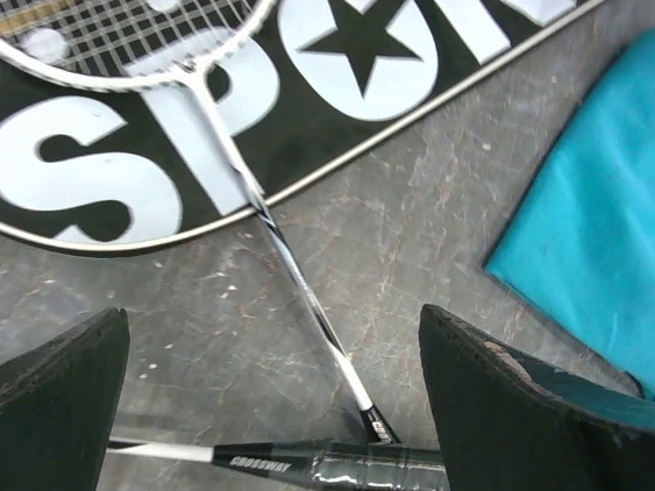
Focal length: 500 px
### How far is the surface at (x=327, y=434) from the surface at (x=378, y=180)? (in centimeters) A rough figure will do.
15 centimeters

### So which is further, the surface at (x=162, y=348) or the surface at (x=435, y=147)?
The surface at (x=435, y=147)

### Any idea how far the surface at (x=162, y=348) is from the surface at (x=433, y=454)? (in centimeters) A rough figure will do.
15 centimeters

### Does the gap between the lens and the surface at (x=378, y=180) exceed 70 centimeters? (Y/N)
N

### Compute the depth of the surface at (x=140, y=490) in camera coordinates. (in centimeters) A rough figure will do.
25 centimeters

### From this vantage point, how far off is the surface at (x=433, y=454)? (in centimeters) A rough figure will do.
25 centimeters

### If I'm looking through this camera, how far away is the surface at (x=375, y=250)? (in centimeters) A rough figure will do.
31 centimeters

